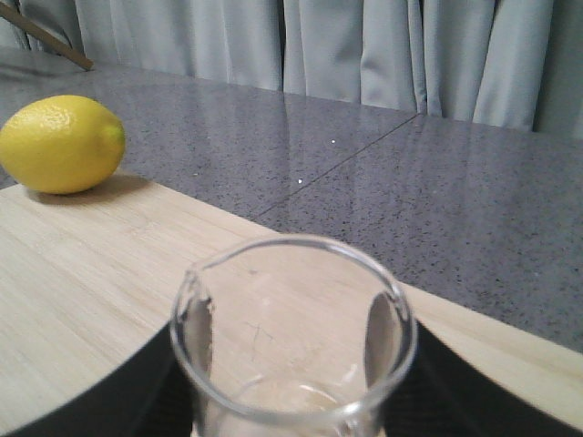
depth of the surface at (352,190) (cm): 35.3
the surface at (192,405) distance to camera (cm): 9.5
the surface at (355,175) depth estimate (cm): 38.0
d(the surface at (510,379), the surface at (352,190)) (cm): 20.6
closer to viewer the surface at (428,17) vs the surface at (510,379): surface at (510,379)
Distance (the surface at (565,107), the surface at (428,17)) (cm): 16.5
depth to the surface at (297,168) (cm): 39.5
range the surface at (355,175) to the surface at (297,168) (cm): 5.2
